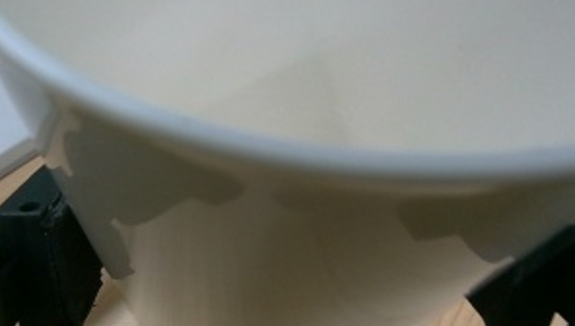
the spot at pixel (6, 257) z-depth: 3 inches
camera proximity the spot at pixel (12, 266) vs the spot at pixel (10, 117): the spot at pixel (12, 266)
the spot at pixel (542, 301) observed depth: 3 inches
the spot at pixel (542, 301)–the spot at pixel (10, 247) distance: 4 inches
